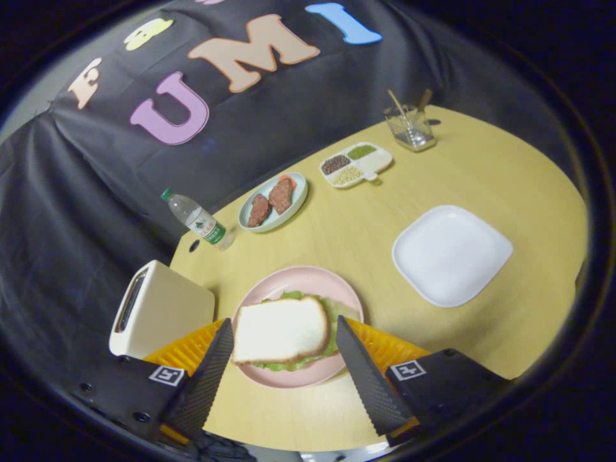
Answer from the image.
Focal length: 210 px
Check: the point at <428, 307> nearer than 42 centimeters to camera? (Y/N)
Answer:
Y.
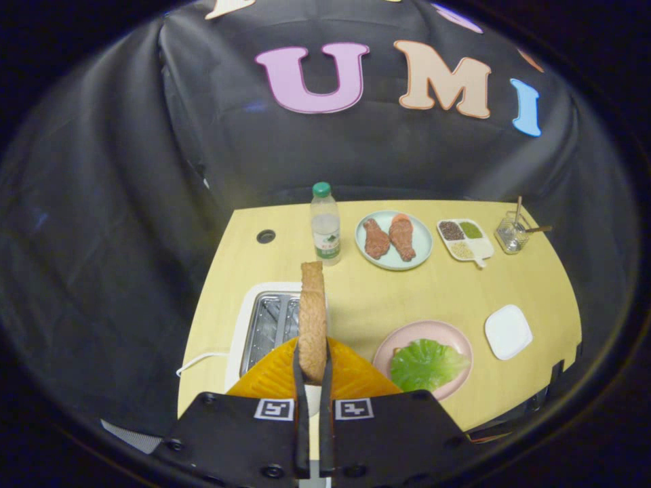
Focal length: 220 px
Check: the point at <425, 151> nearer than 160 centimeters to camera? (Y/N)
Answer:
Y.
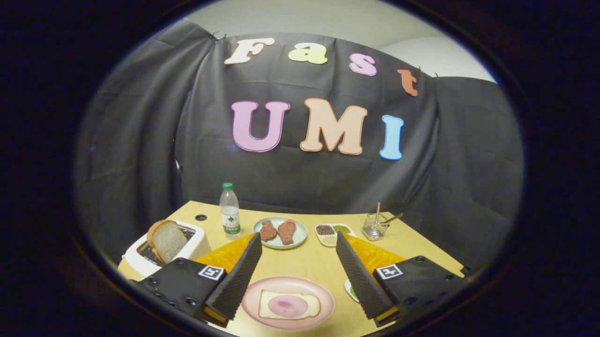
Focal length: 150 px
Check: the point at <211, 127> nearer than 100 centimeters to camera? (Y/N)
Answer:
Y.
